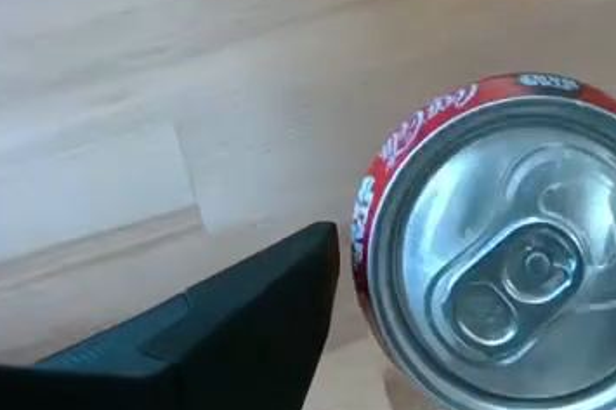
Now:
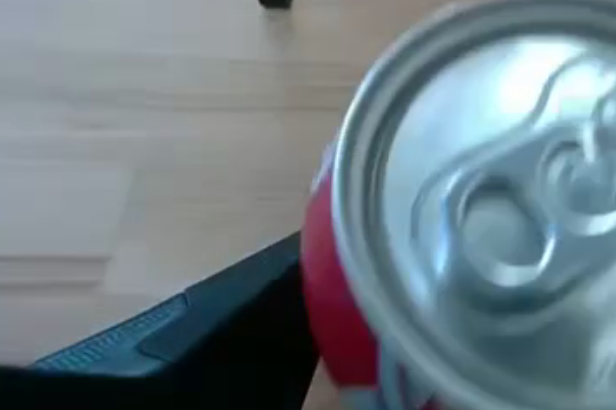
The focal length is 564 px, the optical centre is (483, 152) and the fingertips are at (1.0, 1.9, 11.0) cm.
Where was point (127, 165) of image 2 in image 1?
[164, 126]
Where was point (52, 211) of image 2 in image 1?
[131, 182]
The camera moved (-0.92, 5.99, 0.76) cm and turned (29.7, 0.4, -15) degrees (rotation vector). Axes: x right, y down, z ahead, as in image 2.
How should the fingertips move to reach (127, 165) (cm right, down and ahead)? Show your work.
Same point in image 1: (164, 126)
Lens distortion: small
Without the rotation = (164, 126) rotated by (-29.7, -0.4, 15) degrees = (113, 341)
Parallax in y = 341 - 165 = 176 px
Pixels from centre = 341 - 152 = 189 px
Depth = (focal length * move down - pixels from centre * move ahead) / parallax = (564 * 5.99 - 189 * 0.76) / 176 = (3378.36 - 143.64) / 176 = 3234.72 / 176 = 18.4 cm
Right of the camera = (x - centre x) * depth / focal length = (127 - 483) * 18.4 / 564 = -11.6 cm
Down from the camera = (y - centre y) * depth / focal length = (165 - 152) * 18.4 / 564 = 0.4 cm
Offset = (right, down, depth) - fingertips = (-11.6, 0.4, 18.4) - (1.0, 1.9, 11.0) = (-12.6, -1.5, 7.4) cm
Between the fingers? no
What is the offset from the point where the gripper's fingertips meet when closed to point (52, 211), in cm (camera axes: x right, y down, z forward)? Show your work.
Same point in image 1: (131, 182)
Lens distortion: small
Without the rotation = (131, 182) rotated by (-29.7, -0.4, 15) degrees = (42, 394)
Parallax in y = 394 - 211 = 183 px
Pixels from centre = 394 - 152 = 242 px
Depth = (focal length * move down - pixels from centre * move ahead) / parallax = (564 * 5.99 - 242 * 0.76) / 183 = (3378.36 - 183.92) / 183 = 3194.44 / 183 = 17.5 cm
Right of the camera = (x - centre x) * depth / focal length = (52 - 483) * 17.5 / 564 = -13.4 cm
Down from the camera = (y - centre y) * depth / focal length = (211 - 152) * 17.5 / 564 = 1.8 cm
Offset = (right, down, depth) - fingertips = (-13.4, 1.8, 17.5) - (1.0, 1.9, 11.0) = (-14.4, -0.1, 6.5) cm
Between the fingers? no
